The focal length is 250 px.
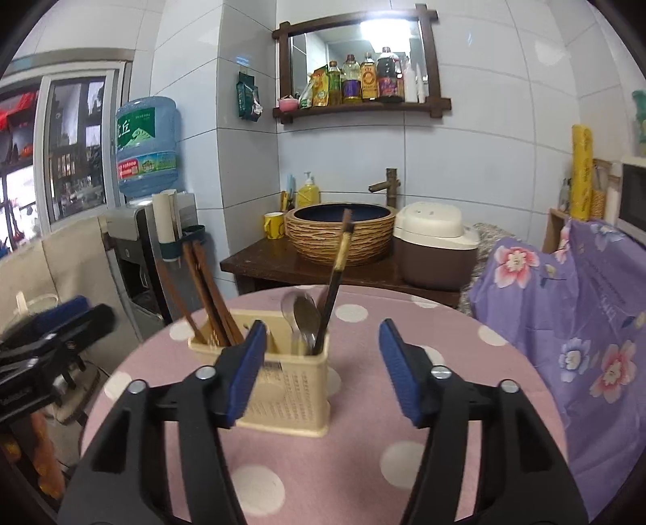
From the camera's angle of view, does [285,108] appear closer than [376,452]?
No

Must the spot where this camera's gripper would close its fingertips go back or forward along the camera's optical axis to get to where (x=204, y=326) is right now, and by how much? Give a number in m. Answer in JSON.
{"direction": "forward", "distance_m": 0.119}

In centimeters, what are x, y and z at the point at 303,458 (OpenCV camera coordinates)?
(-2.3, 24.1, 23.1)

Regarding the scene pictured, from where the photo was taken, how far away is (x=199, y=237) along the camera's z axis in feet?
2.717

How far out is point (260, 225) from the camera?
1066mm

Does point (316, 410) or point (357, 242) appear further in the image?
point (357, 242)

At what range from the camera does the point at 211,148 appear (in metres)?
0.770

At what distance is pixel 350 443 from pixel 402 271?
466 millimetres

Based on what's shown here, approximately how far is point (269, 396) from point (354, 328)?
0.898ft

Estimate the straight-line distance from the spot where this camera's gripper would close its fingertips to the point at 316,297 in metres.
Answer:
0.474

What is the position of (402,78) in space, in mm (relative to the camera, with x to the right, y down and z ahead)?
(303, -693, 716)

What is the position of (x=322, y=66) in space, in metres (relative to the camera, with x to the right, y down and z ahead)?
(-0.001, -0.816, 0.809)

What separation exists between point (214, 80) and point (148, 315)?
3.138ft

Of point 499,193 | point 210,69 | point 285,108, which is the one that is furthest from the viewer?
point 285,108

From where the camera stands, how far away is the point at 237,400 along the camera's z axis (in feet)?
0.228

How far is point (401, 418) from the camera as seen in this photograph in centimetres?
27.8

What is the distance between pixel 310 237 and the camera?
72.3cm

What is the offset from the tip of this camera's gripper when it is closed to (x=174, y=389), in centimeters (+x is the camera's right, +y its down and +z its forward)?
(-5.4, 0.9, -6.1)

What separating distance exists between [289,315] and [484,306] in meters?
0.521

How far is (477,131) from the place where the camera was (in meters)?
0.759

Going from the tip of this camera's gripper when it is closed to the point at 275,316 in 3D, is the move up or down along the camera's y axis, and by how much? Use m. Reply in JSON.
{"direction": "down", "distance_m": 0.026}

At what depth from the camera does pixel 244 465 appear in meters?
0.215

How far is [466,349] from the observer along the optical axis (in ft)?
1.260

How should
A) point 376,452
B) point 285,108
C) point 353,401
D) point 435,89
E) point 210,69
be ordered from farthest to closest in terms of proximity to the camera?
1. point 285,108
2. point 435,89
3. point 210,69
4. point 353,401
5. point 376,452

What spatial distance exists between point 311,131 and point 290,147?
13.0 cm

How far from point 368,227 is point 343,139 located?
0.526 m

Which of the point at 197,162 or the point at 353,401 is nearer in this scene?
the point at 353,401
